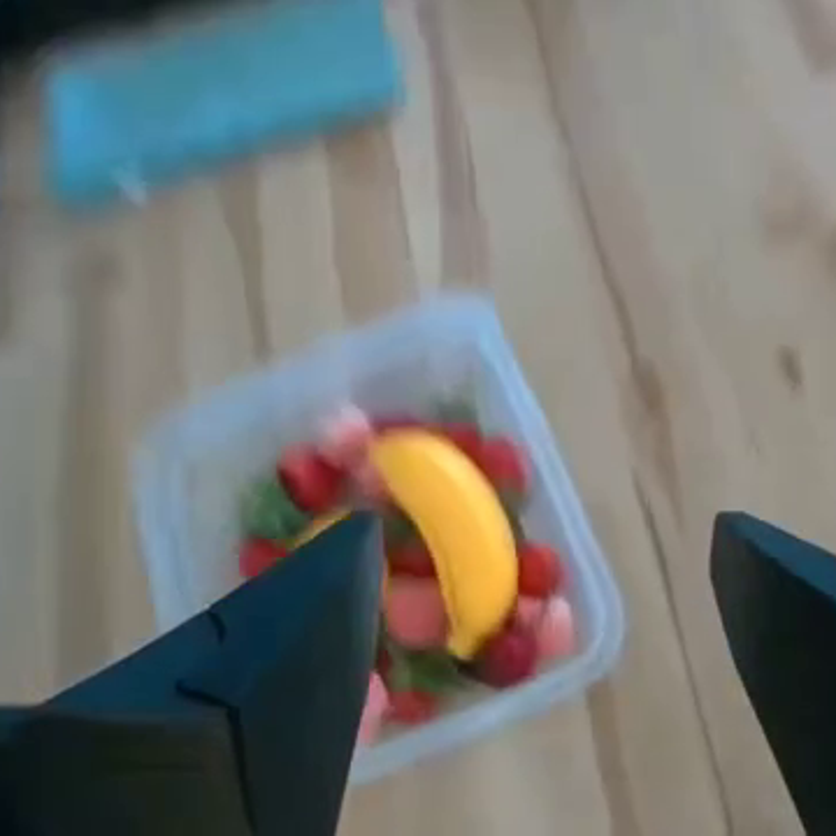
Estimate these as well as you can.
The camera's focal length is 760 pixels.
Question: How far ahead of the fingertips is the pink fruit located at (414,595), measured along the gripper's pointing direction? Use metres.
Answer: Around 0.174 m forward.

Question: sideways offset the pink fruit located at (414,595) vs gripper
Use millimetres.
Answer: 45 mm left.

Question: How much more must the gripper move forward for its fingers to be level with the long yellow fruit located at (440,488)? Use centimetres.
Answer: Looks like 18.0 cm.

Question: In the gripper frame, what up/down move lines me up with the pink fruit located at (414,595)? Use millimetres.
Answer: The gripper's vertical error to the pink fruit located at (414,595), expressed in its own frame, is 125 mm down.

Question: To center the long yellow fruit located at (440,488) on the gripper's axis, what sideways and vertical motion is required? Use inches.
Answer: It's 1.3 in left and 3.1 in down in the gripper's frame.

